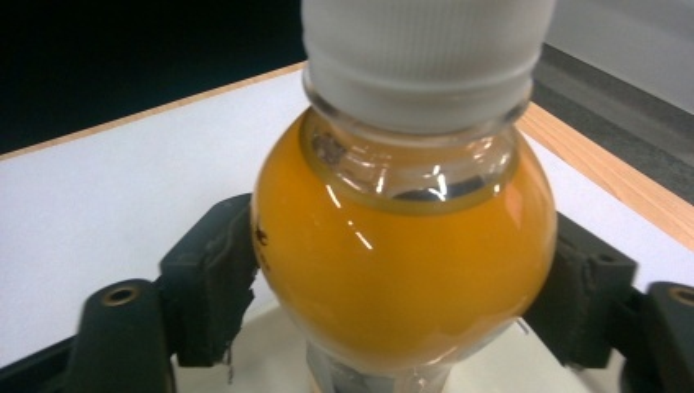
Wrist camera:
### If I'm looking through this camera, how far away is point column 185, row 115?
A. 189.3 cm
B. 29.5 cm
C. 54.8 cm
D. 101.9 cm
B

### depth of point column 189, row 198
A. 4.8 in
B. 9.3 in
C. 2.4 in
B

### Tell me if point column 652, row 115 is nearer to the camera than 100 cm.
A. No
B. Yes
A

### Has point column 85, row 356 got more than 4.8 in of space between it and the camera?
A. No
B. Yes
A

